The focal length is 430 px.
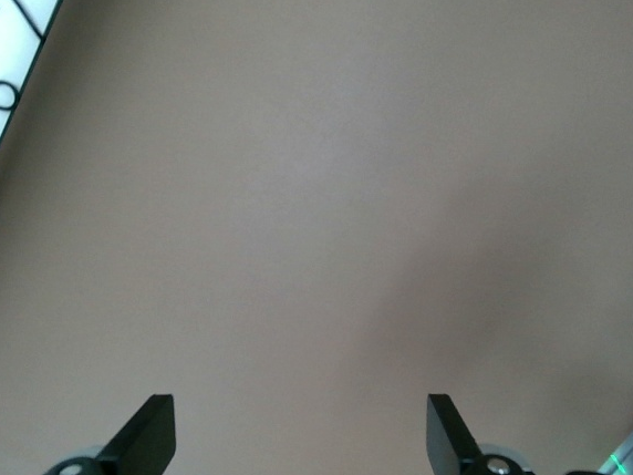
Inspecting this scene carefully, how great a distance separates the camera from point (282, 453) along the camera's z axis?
0.590 meters

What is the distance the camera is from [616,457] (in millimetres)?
525

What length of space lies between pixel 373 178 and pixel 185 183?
0.790 ft

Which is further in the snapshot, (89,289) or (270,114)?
(89,289)

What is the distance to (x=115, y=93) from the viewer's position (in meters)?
0.553

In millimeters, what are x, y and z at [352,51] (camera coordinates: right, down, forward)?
(43, -220, 506)

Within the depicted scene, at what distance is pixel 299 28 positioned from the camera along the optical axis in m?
0.511

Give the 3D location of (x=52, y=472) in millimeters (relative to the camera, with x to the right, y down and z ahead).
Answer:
(-64, 57, 105)

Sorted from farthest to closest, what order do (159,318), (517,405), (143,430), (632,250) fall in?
(159,318)
(517,405)
(632,250)
(143,430)

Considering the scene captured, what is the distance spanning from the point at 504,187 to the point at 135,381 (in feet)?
1.820

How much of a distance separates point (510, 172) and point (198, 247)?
0.400m

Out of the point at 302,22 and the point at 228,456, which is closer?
the point at 302,22

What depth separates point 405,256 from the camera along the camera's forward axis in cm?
52.9

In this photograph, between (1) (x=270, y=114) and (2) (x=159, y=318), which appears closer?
(1) (x=270, y=114)

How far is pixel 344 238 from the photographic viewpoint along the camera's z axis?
0.537 metres

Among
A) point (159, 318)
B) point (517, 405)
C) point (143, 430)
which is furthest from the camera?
point (159, 318)

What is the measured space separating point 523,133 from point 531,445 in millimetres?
394

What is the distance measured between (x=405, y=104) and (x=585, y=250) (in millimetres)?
276

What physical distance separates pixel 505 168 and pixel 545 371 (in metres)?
0.257

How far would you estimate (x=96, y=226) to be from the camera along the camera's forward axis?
22.94 inches

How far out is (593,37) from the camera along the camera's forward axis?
0.466 m

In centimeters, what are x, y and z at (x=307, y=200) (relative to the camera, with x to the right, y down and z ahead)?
(-1.2, -4.5, 53.8)

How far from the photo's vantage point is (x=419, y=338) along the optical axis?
541mm
